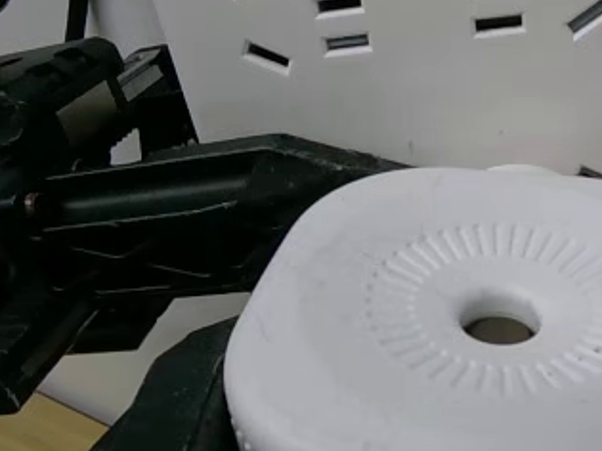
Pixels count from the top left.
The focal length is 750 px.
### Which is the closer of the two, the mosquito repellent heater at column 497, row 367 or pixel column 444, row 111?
mosquito repellent heater at column 497, row 367

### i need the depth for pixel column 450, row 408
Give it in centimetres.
6.5

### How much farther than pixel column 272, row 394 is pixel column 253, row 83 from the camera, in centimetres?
6.5

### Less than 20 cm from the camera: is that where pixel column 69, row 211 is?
yep

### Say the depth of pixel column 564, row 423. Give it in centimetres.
6.2

